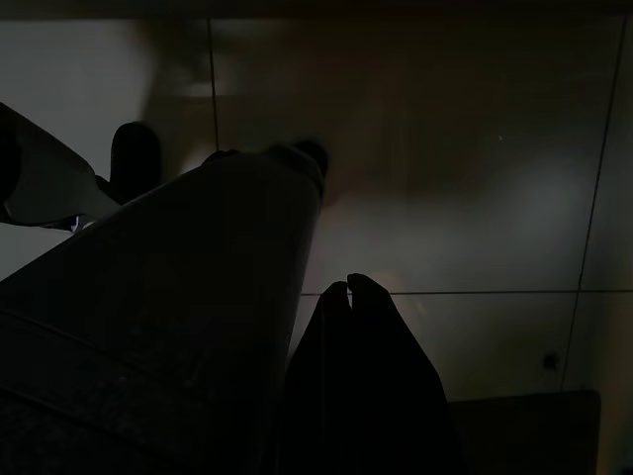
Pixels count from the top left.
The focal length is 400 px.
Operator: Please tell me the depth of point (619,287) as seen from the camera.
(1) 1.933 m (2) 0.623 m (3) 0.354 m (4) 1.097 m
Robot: (2)
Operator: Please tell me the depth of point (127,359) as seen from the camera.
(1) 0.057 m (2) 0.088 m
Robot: (2)
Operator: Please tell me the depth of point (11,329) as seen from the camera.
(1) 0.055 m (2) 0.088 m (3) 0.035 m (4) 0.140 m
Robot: (2)
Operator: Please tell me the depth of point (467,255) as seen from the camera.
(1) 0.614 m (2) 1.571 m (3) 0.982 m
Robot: (1)
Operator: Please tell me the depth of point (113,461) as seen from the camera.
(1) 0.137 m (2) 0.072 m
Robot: (2)
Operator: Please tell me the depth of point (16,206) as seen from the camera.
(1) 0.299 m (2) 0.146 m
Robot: (1)
